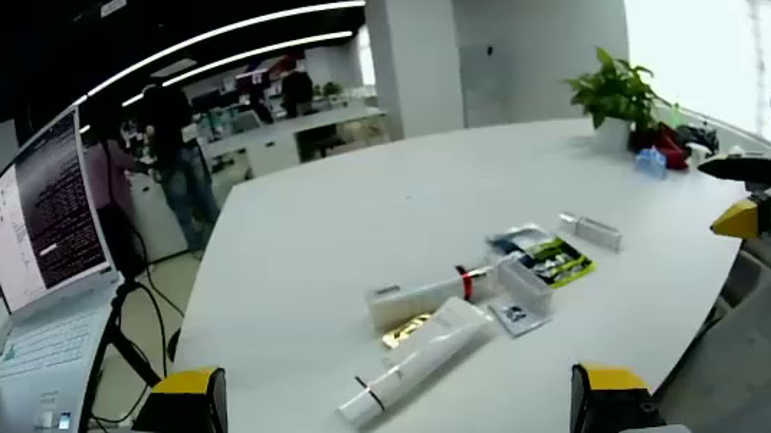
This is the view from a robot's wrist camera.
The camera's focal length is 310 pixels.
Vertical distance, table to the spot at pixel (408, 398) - 0.000 m
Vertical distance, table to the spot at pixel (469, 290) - 0.017 m
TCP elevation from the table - 0.163 m
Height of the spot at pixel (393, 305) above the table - 0.028 m
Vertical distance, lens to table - 0.269 m
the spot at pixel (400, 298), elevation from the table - 0.033 m
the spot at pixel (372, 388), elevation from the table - 0.026 m
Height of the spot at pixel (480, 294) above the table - 0.000 m
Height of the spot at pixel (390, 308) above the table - 0.025 m
